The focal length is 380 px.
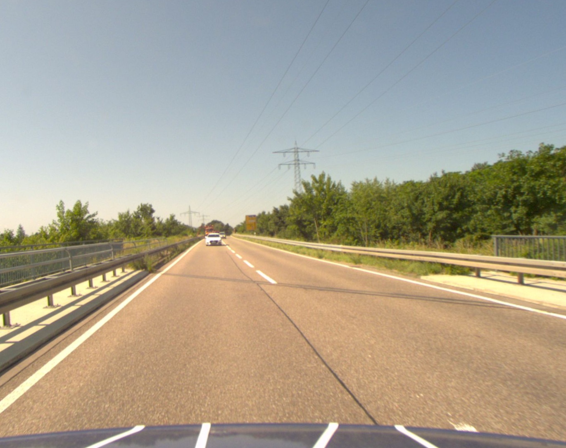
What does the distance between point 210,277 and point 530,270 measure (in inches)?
355

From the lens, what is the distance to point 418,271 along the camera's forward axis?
514 inches

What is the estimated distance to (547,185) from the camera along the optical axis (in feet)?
57.9

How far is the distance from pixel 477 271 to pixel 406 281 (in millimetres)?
2553

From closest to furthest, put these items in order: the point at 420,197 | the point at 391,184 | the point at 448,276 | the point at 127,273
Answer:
the point at 448,276, the point at 127,273, the point at 420,197, the point at 391,184

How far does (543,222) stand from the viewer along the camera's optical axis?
2041 cm

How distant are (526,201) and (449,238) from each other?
1260 centimetres

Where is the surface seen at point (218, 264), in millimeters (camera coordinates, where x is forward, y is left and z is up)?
(20671, 3763, -2273)

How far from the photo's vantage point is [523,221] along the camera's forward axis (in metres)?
18.6

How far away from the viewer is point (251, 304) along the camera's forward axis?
29.0 ft

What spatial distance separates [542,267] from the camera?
10.4 metres

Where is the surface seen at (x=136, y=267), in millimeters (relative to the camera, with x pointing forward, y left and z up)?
(14712, 6183, -1825)

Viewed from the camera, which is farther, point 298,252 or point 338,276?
point 298,252

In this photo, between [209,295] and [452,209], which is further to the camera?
[452,209]

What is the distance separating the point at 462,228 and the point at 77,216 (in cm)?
2814

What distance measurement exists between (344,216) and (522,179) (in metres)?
17.8

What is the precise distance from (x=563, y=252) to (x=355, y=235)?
80.1ft

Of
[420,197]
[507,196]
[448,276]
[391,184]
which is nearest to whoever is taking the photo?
[448,276]

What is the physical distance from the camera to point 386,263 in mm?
16022

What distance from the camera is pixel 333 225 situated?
41981 millimetres

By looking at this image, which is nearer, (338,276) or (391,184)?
(338,276)

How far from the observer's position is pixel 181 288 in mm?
10813

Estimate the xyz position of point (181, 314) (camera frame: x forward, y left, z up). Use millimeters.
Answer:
(7288, 2086, -1816)
